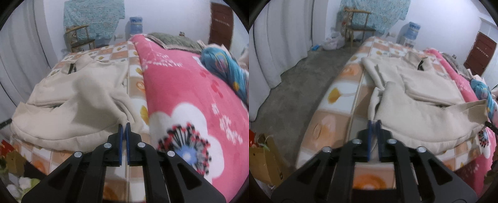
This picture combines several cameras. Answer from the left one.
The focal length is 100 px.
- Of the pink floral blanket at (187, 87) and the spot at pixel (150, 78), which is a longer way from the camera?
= spot at pixel (150, 78)
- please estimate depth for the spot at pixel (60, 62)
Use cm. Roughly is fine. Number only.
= 55
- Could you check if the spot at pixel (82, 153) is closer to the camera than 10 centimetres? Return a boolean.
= true
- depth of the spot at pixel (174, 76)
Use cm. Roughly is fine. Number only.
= 27
